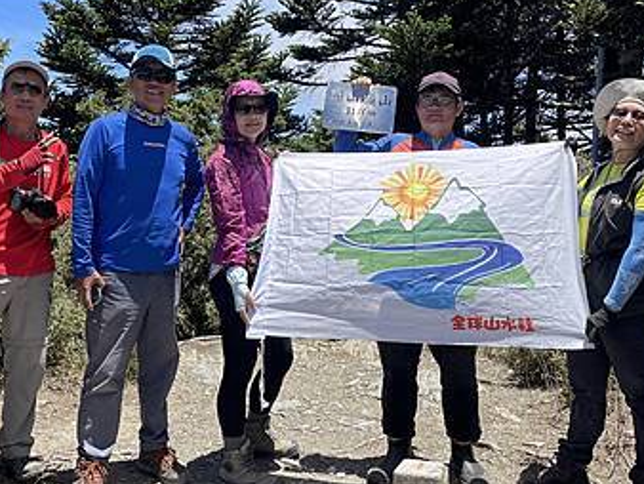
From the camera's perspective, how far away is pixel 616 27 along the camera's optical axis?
20.8 meters

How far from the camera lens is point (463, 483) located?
461cm

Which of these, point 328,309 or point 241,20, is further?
point 241,20

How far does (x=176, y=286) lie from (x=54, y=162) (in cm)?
92

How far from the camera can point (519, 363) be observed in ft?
24.3

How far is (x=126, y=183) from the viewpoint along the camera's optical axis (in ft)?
13.7

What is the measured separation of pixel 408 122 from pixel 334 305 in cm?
2008

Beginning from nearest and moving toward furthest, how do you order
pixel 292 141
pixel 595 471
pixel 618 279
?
pixel 618 279
pixel 595 471
pixel 292 141

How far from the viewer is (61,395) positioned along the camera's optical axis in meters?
6.33

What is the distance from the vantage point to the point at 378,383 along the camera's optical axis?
7377 mm

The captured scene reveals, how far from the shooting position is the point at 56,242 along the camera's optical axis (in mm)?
7353

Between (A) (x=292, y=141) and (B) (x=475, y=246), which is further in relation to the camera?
(A) (x=292, y=141)

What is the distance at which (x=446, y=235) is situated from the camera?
4.47 metres

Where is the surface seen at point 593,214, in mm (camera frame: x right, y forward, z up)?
(1371, 4335, 146)

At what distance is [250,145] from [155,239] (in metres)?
0.76

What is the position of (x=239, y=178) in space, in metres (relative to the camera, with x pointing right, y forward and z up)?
(-0.45, 4.47, 0.35)

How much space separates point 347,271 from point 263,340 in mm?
695

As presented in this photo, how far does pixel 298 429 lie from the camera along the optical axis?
615 cm

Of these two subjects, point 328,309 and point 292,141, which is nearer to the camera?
point 328,309

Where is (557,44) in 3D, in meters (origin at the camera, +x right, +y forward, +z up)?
(7.21, 25.85, 6.08)

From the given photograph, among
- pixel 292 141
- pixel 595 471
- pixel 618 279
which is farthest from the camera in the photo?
pixel 292 141

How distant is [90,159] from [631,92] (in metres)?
2.74

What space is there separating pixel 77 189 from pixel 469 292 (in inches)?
81.2
